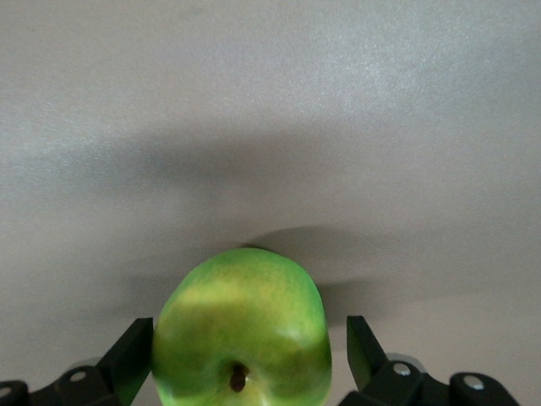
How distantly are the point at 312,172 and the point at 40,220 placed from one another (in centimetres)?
15.4

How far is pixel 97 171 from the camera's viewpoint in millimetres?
174

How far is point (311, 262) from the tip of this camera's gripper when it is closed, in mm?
46

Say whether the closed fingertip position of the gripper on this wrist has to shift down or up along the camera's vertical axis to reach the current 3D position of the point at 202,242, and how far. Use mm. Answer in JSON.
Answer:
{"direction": "up", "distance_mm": 39}

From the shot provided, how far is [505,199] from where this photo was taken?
16.5 cm

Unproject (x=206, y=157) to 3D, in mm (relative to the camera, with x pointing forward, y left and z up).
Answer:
(168, 34, 24)

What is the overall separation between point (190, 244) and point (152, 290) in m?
0.039

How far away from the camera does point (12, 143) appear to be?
0.173 meters

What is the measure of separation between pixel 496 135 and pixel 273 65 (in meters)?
0.113

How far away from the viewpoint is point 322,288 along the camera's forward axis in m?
0.184

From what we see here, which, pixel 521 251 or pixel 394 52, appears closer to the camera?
pixel 394 52

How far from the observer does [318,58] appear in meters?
0.153

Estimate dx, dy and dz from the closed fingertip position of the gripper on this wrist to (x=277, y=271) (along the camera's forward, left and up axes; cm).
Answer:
(-2.4, -1.3, 3.1)

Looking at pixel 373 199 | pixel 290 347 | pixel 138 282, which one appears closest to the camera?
pixel 290 347

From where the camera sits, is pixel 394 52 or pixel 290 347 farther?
pixel 394 52

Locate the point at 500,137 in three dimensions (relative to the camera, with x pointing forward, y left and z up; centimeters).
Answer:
(15.7, -11.1, 3.3)

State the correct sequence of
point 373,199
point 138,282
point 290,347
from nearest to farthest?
point 290,347, point 373,199, point 138,282

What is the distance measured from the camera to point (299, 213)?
0.173 meters

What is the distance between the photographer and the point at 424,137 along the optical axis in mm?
159

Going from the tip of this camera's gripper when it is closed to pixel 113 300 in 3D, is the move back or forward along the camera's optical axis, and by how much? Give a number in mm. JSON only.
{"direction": "forward", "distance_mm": 30}

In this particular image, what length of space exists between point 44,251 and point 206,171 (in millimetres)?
110

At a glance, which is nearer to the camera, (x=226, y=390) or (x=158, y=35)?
(x=226, y=390)

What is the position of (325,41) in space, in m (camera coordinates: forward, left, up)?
(0.151, -0.025, 0.076)

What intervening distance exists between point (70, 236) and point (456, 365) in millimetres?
238

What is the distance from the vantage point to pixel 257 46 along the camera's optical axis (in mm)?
153

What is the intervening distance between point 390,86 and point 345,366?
16.1 cm

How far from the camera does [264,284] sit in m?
0.130
